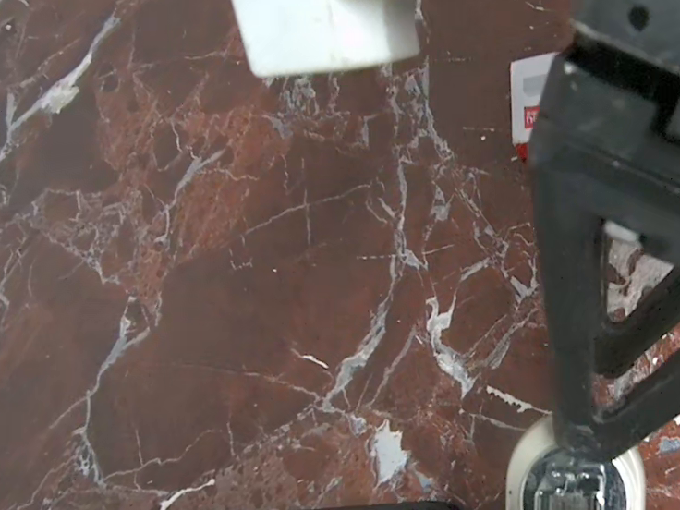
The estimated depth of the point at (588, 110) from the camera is 4 in.
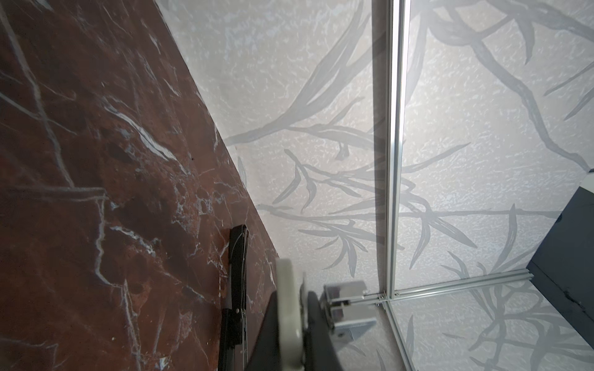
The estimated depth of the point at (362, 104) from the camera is 19 in.
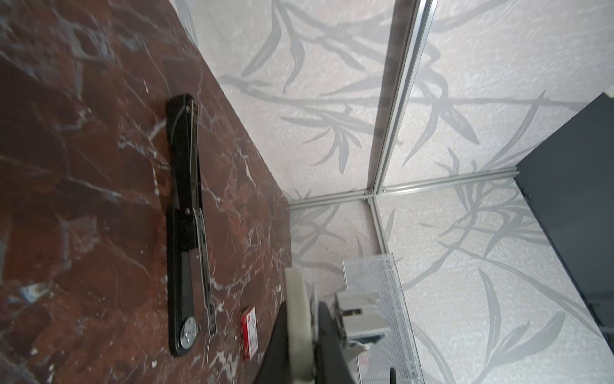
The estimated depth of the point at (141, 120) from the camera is 9 in.
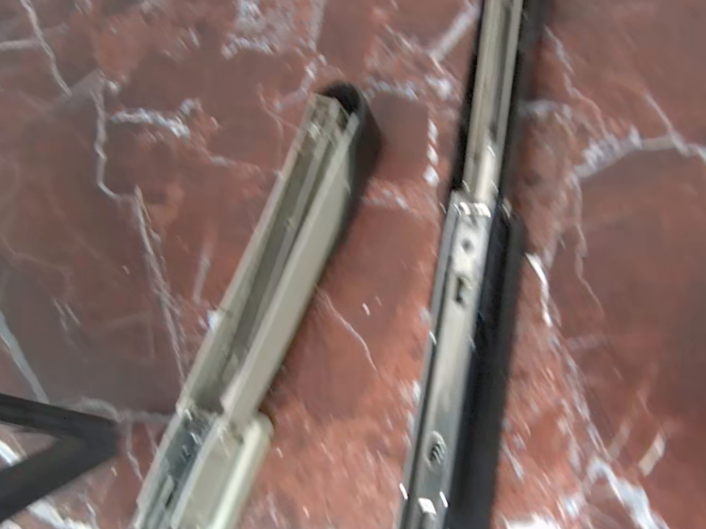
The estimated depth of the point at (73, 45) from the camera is 15 in.
